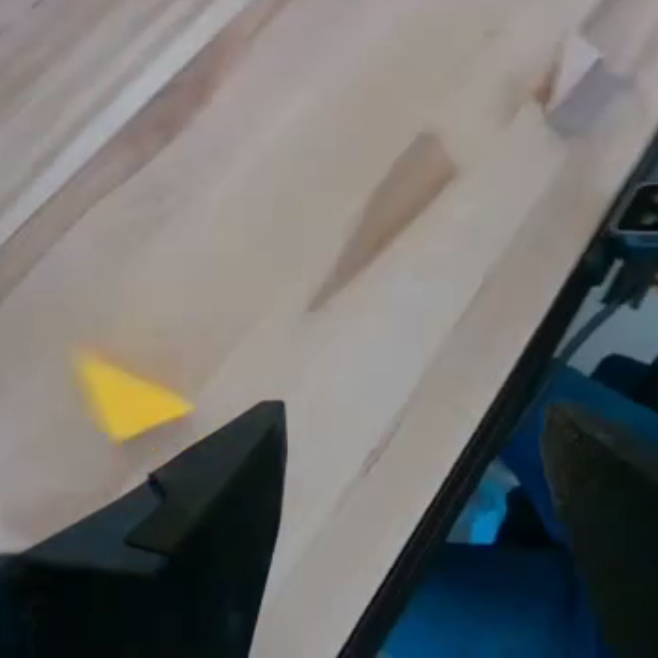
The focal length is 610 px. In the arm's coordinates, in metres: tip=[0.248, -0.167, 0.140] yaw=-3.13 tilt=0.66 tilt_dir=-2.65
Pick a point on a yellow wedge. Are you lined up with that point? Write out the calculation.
Yellow wedge: at (128, 395)
Spot straight below the gripper: (168, 354)
Offset right in the image ~ -0.021 m
Offset up in the image ~ -0.010 m
Image right, in the arm's axes = (cos(yaw), sin(yaw)) = (cos(-3.13), sin(-3.13)) = (-1.000, -0.012)
Image up, in the arm's axes = (-sin(yaw), cos(yaw)) = (0.012, -1.000)
Move = offset right * image right + offset up * image up = -0.021 * (-1.000, -0.012) + (-0.010) * (0.012, -1.000) = (0.021, 0.010) m
Goal = tip + move = (0.248, -0.167) + (0.021, 0.010) = (0.269, -0.157) m
Length of the move = sqrt(0.021**2 + 0.010**2) = 0.023 m
Lined up (within 0.02 m)? 0.023 >= 0.02, so no
